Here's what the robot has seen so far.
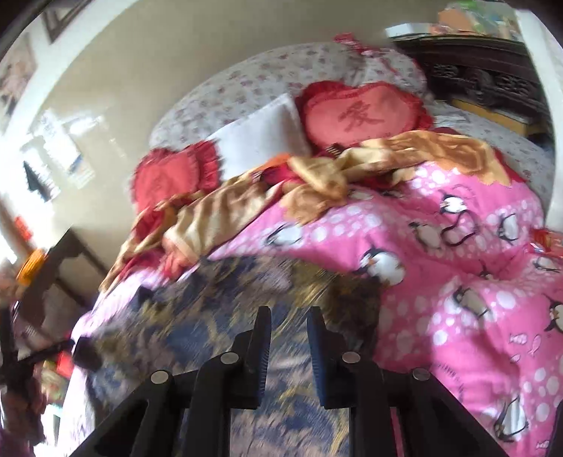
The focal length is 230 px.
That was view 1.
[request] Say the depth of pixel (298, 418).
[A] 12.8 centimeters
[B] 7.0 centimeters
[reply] A
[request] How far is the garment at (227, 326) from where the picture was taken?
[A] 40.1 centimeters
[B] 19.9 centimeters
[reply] B
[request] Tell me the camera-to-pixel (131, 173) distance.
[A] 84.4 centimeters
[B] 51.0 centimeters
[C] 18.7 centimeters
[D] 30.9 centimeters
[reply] A
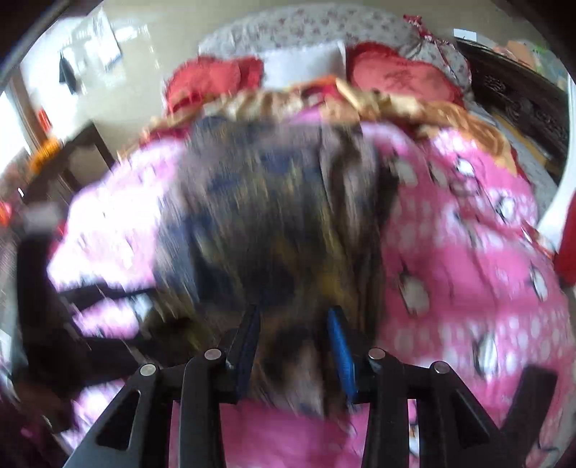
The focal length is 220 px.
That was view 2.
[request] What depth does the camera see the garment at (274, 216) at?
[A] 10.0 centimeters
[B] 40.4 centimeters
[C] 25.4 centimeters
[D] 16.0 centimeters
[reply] D
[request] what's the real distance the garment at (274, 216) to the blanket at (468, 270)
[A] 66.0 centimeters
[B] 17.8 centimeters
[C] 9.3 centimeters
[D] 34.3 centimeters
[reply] B
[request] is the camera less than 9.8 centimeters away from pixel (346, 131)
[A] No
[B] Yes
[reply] A
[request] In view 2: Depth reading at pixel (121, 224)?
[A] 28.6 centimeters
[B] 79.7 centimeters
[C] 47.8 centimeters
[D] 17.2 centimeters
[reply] A
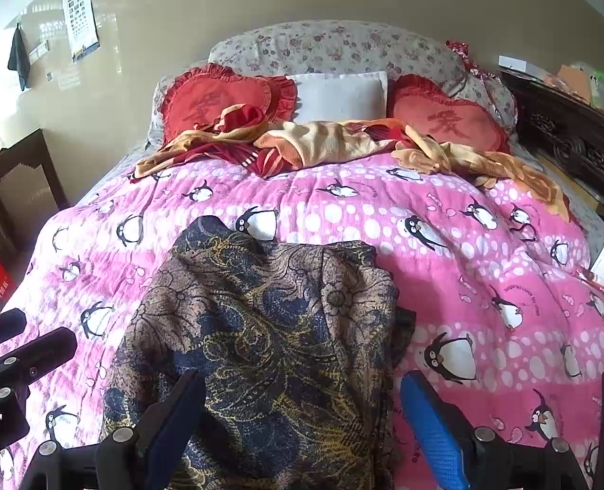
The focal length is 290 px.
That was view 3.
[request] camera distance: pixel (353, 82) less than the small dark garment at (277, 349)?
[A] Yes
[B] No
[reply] B
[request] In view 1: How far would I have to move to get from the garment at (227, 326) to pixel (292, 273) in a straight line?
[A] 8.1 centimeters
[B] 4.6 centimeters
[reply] A
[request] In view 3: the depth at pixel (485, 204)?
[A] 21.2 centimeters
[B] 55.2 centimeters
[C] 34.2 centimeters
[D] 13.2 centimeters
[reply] C
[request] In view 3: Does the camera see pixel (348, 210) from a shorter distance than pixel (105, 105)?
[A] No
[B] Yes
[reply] B
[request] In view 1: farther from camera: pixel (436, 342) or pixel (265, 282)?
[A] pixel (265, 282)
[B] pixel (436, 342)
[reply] A
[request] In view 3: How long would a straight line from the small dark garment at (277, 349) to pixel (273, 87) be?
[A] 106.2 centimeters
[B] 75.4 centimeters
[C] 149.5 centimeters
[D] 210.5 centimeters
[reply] B
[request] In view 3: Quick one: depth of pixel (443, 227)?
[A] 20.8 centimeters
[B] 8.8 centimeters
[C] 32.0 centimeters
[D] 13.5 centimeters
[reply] C
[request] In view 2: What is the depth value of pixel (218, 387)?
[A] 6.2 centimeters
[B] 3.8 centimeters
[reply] A
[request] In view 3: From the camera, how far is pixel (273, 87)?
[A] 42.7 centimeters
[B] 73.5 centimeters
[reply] B
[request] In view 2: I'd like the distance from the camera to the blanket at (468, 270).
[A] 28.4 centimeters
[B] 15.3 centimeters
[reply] B
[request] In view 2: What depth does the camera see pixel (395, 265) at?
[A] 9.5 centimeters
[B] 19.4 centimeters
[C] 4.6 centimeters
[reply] B
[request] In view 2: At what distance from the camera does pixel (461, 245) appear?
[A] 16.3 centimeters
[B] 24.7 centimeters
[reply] A
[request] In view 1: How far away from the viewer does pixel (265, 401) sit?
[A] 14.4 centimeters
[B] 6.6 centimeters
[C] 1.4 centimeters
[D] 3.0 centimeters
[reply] A
